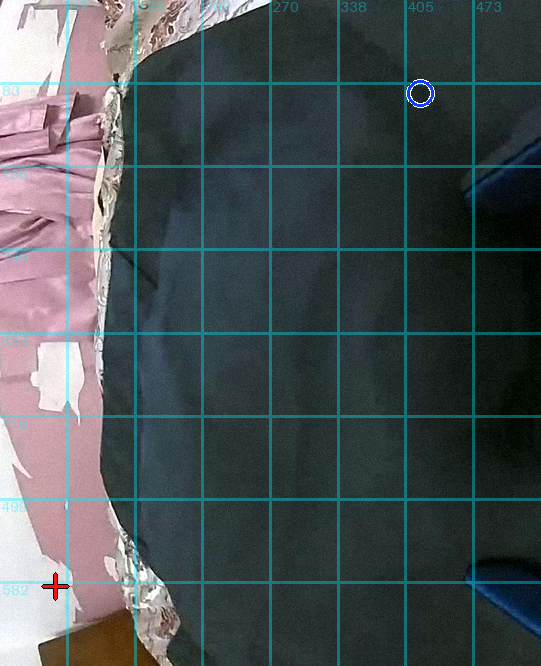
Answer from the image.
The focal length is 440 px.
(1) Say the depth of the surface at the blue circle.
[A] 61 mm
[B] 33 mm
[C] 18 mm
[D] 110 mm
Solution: D
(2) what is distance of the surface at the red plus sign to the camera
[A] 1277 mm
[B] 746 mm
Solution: A
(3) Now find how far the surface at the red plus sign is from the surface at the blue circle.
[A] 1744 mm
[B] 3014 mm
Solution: A
